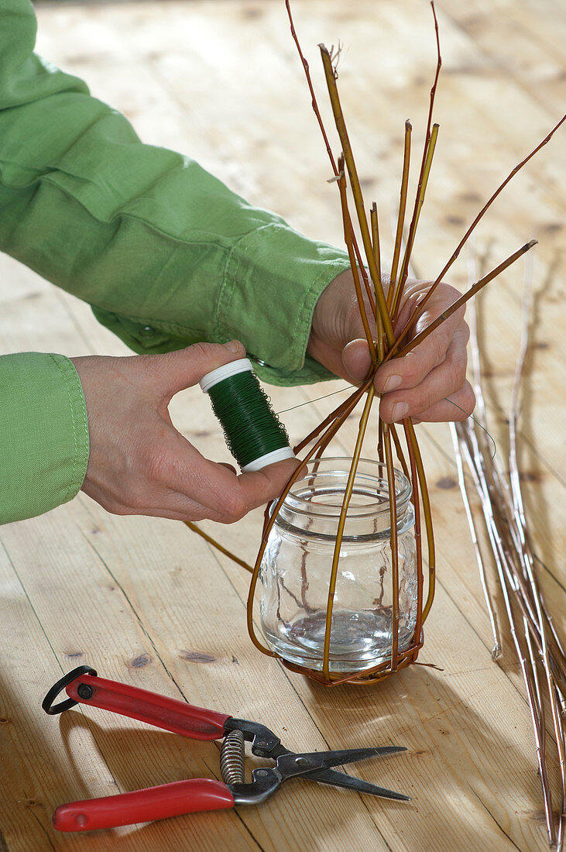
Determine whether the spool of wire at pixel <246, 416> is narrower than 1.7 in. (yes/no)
yes
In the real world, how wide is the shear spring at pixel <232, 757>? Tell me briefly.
I'd estimate 0.4 in.
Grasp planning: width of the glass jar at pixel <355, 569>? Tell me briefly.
My estimate is 3.1 in.
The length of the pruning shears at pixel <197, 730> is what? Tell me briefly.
Estimated 6.8 in.
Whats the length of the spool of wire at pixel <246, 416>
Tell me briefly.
Somewhere around 2.1 in.
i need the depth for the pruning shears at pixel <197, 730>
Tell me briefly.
28.5 in, roughly.
